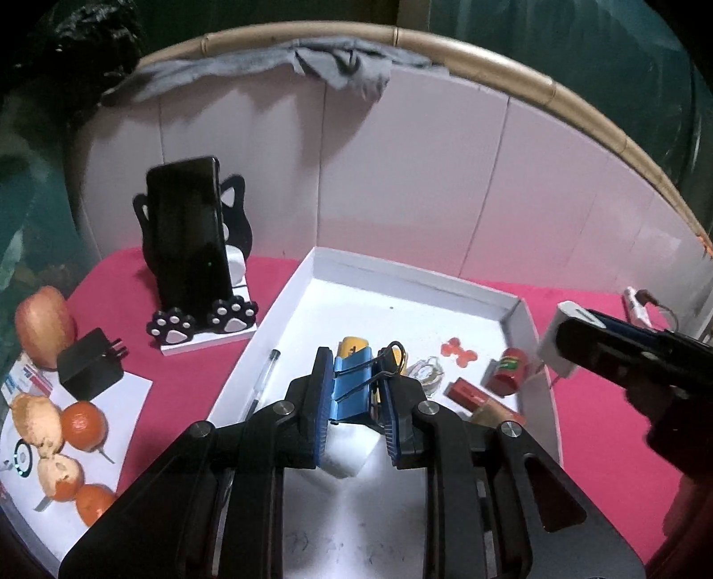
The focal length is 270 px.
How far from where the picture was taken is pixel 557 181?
0.26 m

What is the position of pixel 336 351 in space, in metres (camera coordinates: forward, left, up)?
(0.247, 0.015, -0.053)

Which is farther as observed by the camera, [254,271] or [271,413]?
[254,271]

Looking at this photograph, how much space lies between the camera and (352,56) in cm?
18.6

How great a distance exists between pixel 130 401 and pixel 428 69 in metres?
0.43

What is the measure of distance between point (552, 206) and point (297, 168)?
33.2 centimetres

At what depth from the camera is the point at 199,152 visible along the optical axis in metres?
0.25

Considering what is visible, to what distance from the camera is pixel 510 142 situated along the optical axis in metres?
0.24

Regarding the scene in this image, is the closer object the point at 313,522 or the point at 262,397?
the point at 313,522

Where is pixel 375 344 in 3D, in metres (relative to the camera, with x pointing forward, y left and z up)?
(0.258, -0.022, -0.049)

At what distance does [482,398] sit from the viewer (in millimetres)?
203

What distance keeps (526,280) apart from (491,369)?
0.20 metres

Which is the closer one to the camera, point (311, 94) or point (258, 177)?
point (311, 94)

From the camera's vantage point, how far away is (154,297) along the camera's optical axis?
0.26 meters

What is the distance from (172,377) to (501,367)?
0.978ft

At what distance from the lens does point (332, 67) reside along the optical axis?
19.5 centimetres

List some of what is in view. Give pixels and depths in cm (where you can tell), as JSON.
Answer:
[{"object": "pen", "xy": [262, 385], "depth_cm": 20.8}, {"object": "blue binder clip", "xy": [352, 392], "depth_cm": 10.5}, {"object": "phone stand", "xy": [238, 225], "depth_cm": 26.4}, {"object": "small can", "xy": [506, 376], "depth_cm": 21.1}, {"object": "counter", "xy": [592, 428]}, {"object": "white tray", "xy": [516, 306], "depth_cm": 28.1}]

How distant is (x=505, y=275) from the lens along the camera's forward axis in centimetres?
35.9
